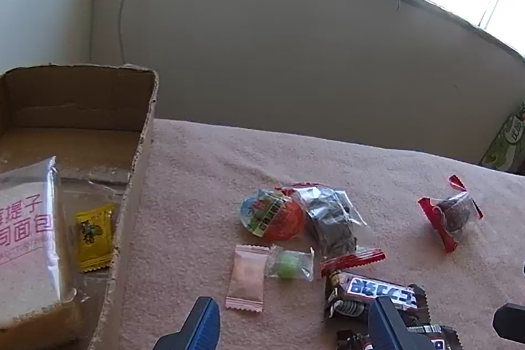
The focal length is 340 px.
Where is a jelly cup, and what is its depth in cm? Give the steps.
Position in the image: (271, 214)
Endpoints: (242, 204), (303, 229)
Span in the image = √((303 - 242)² + (229 - 204)²) = 66 px
True span ≈ 4.7 cm
Distance from the camera = focal length × true span / span in the image = 340 × 4.7 / 66 = 24.2 cm
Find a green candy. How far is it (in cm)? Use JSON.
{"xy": [290, 265], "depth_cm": 21.2}
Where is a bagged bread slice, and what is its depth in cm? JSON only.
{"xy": [1, 258], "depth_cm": 11.9}
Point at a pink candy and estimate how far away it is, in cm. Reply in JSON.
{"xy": [247, 278], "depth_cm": 20.6}
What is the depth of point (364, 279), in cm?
21.1
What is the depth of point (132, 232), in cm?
20.7
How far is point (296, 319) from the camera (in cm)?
19.8
